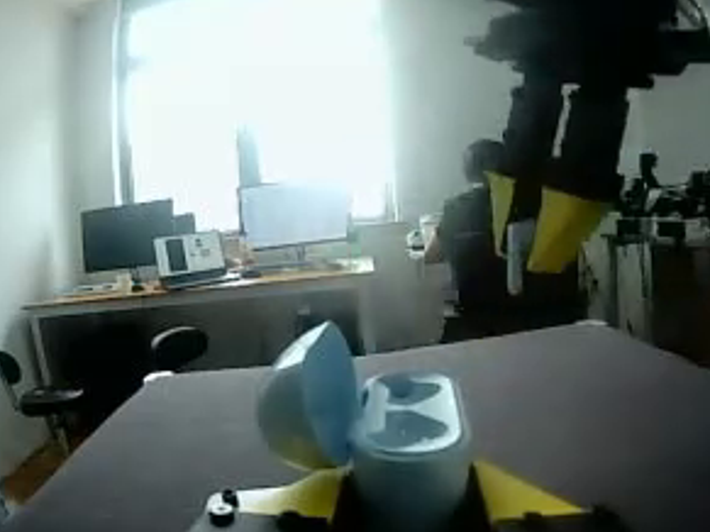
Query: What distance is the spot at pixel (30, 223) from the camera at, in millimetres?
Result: Around 2342 mm.
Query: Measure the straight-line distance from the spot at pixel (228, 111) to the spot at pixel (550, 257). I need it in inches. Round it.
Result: It's about 114 in.
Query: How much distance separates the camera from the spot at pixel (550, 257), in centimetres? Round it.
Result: Estimated at 19 cm.
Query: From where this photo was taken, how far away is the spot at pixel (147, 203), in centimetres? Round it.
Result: Looks like 260 cm.
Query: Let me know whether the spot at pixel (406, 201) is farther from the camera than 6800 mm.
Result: no
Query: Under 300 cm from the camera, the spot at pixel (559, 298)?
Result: yes
